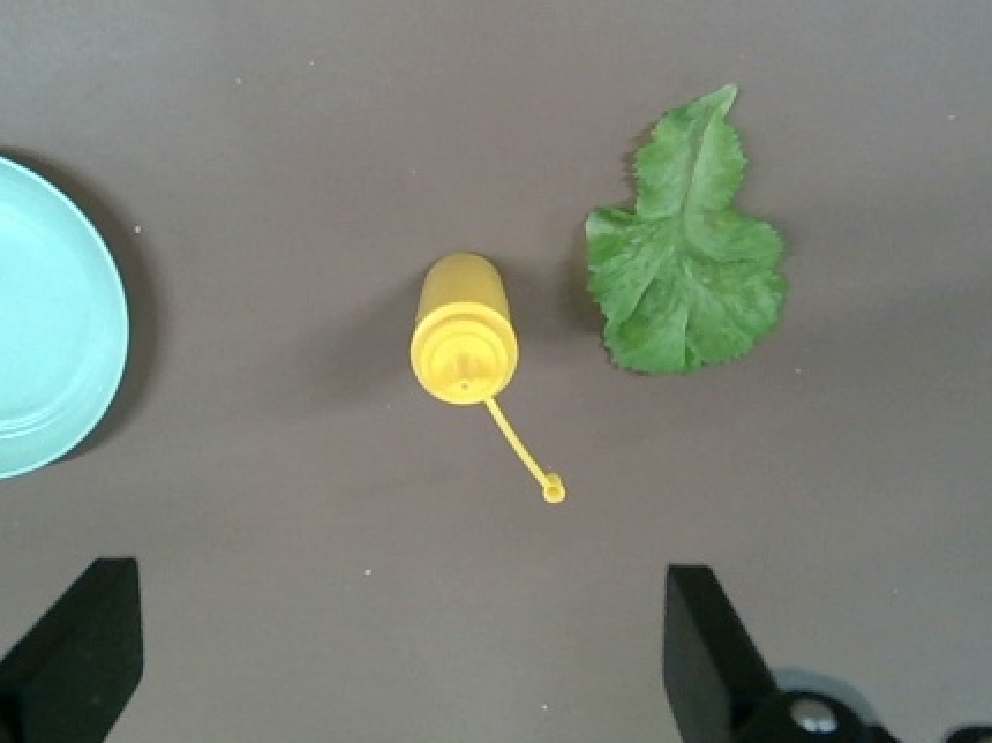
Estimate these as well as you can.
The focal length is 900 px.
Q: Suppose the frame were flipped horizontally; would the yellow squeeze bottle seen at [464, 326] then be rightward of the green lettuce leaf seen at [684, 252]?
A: yes
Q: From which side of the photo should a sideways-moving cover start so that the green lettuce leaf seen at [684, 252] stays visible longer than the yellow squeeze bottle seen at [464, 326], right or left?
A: left
